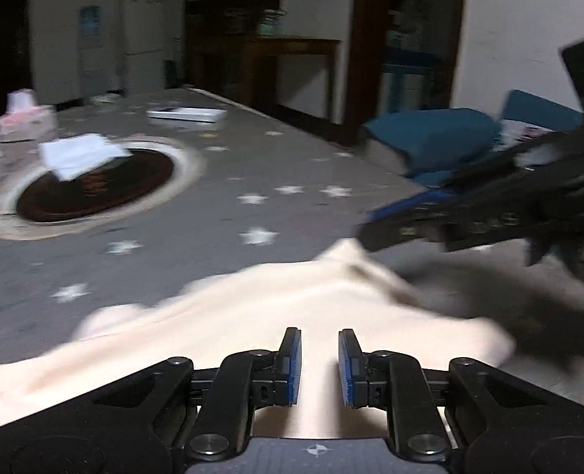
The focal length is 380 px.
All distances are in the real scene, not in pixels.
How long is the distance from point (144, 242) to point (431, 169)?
1.142 meters

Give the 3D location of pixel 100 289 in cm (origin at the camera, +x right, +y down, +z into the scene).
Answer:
(-14.5, 3.8, 25.4)

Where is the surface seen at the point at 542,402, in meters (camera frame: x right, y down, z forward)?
(0.054, 0.036, 0.061)

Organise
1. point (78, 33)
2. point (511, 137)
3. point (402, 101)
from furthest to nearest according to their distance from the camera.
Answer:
point (78, 33) → point (402, 101) → point (511, 137)

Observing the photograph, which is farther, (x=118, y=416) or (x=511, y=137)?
(x=511, y=137)

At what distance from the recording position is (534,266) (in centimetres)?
29.3

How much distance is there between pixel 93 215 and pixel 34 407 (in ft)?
0.786

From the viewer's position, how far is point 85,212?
0.360 meters

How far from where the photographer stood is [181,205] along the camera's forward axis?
37.1 cm

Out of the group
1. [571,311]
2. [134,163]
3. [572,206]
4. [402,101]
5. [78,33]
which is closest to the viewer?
[572,206]

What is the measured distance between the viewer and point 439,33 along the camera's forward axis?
3.213 m

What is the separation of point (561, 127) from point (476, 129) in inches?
15.66

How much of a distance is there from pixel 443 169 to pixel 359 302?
122.3 cm

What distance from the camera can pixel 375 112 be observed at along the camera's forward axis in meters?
2.612

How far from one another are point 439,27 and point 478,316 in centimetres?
392.9

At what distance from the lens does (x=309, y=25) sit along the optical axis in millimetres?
2499

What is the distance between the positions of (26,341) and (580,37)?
1.957m

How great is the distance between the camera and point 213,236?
1.051ft

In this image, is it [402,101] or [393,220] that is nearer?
[393,220]

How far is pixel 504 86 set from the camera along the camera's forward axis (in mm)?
1512

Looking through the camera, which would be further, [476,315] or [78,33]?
[78,33]

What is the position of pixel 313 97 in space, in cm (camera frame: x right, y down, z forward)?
(15.0, -107.2, 272.6)

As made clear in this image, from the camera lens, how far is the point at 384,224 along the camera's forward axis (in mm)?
202
